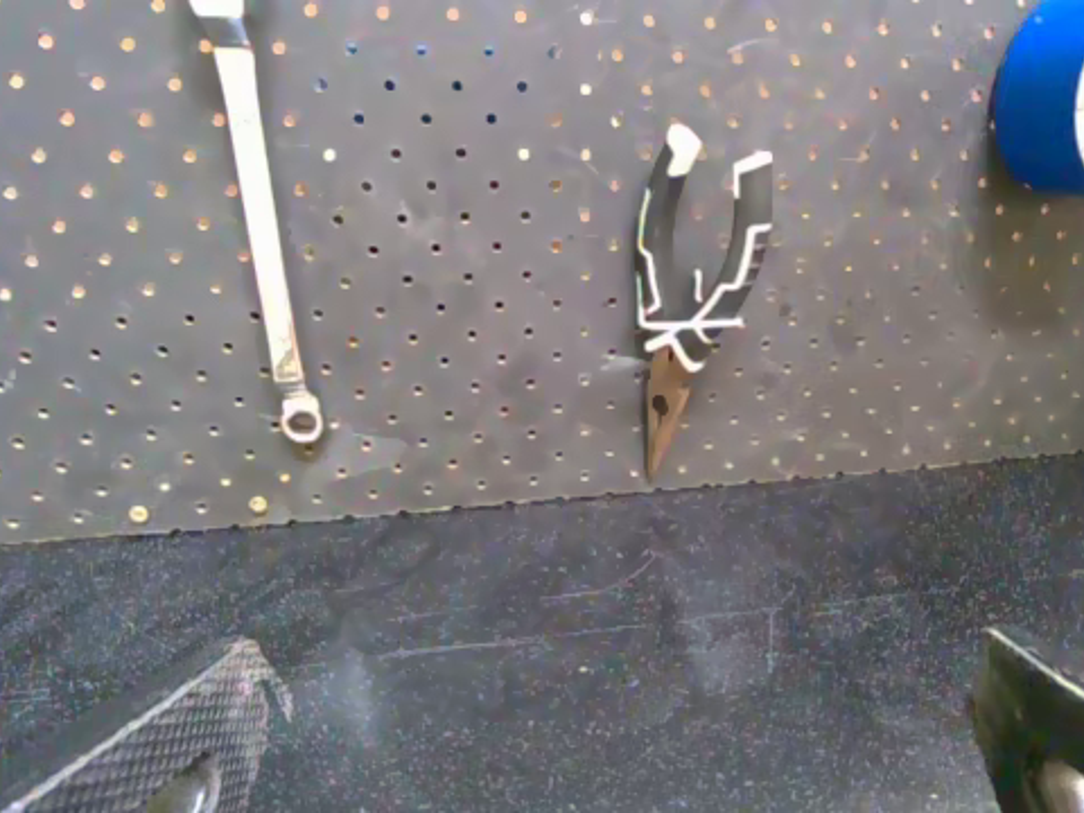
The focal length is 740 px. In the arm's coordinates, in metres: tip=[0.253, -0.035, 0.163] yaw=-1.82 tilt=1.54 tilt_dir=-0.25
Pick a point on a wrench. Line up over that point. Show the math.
Wrench: pixel (238, 64)
Spot straight below the gripper: below the image
Offset right in the image ≈ -0.151 m
Offset up in the image ≈ 0.217 m
Image right, in the arm's axes = (cos(yaw), sin(yaw)) = (cos(-1.82), sin(-1.82)) = (-0.247, -0.969)
Image up, in the arm's axes = (-sin(yaw), cos(yaw)) = (0.969, -0.247)
Move = offset right × image right + offset up × image up = -0.151 × (-0.247, -0.969) + 0.217 × (0.969, -0.247) = (0.248, 0.093) m
New position = tip + move = (0.253, -0.035) + (0.248, 0.093) = (0.501, 0.058) m
Distance to move = √(0.248² + 0.093²) = 0.265 m
Lined up to begin with (within 0.02 m)? 0.265 ≥ 0.02, so no
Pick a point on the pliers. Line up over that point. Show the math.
Pliers: pixel (689, 308)
Spot straight below the gripper: below the image
Offset right in the image ≈ 0.027 m
Offset up in the image ≈ 0.256 m
Image right, in the arm's axes = (cos(yaw), sin(yaw)) = (cos(-1.82), sin(-1.82)) = (-0.247, -0.969)
Image up, in the arm's axes = (-sin(yaw), cos(yaw)) = (0.969, -0.247)
Move = offset right × image right + offset up × image up = 0.027 × (-0.247, -0.969) + 0.256 × (0.969, -0.247) = (0.241, -0.089) m
New position = tip + move = (0.253, -0.035) + (0.241, -0.089) = (0.494, -0.124) m
Distance to move = √(0.241² + (-0.089)²) = 0.257 m
Lined up to begin with (within 0.02 m)? 0.257 ≥ 0.02, so no
